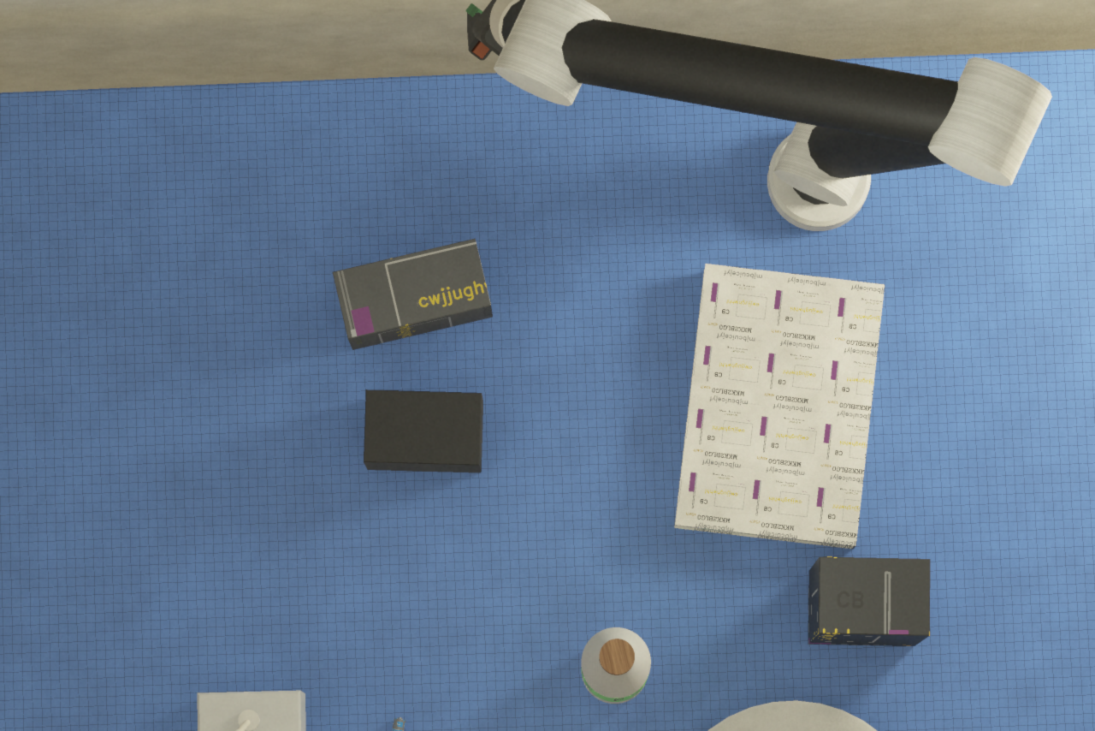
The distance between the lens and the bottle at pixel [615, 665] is 3.46 meters.
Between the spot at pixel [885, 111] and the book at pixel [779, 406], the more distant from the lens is the book at pixel [779, 406].
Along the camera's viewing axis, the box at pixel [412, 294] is 3.65 meters out.
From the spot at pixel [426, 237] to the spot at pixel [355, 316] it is 0.13 meters.
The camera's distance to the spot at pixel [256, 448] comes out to 3.72 meters.
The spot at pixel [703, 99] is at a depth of 3.28 meters.
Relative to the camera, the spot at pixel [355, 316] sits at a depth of 3.65 meters.
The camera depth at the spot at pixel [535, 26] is 3.33 meters.
